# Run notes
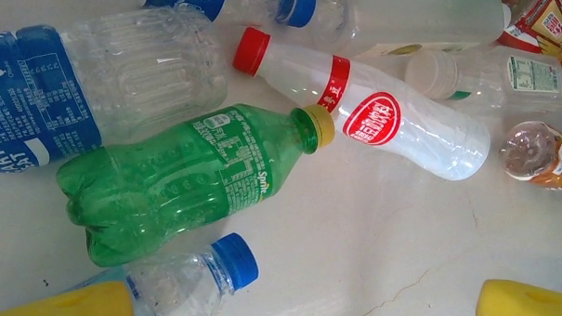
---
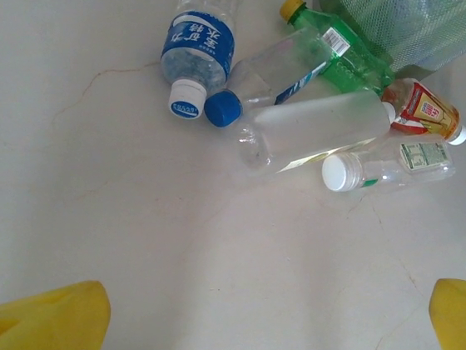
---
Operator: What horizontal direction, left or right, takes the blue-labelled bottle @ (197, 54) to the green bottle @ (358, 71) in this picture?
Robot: Right
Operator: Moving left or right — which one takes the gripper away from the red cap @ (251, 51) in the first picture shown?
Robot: Right
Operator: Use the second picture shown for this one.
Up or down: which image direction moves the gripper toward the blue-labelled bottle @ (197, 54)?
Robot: Up
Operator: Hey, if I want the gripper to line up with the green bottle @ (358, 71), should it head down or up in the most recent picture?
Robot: Up
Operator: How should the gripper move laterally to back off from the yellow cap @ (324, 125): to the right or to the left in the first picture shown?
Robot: Left
